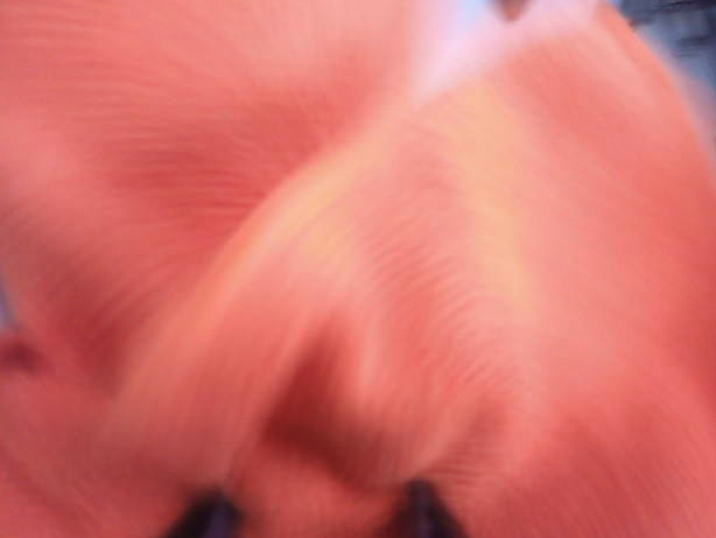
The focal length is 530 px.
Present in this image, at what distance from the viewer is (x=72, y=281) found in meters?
0.094

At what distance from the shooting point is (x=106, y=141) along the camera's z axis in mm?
103

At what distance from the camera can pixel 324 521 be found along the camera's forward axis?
9.5 cm

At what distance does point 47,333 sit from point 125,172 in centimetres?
3.2

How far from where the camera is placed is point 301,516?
0.311 feet

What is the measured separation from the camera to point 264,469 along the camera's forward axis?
9.5cm

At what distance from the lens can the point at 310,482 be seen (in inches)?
3.77

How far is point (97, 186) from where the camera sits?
100 mm

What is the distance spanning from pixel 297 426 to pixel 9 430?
0.149 feet

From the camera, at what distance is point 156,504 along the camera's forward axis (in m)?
0.092

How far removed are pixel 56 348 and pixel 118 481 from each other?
2.5 centimetres

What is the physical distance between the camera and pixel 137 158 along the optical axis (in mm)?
104

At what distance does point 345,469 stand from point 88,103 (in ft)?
0.276

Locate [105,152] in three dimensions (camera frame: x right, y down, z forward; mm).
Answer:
(-48, -22, 102)

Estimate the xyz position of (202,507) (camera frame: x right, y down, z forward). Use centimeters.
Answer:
(-2.5, 3.8, 8.5)

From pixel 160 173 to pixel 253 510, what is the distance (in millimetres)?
65

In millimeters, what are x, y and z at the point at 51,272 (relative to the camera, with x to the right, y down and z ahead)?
(-52, 1, 93)
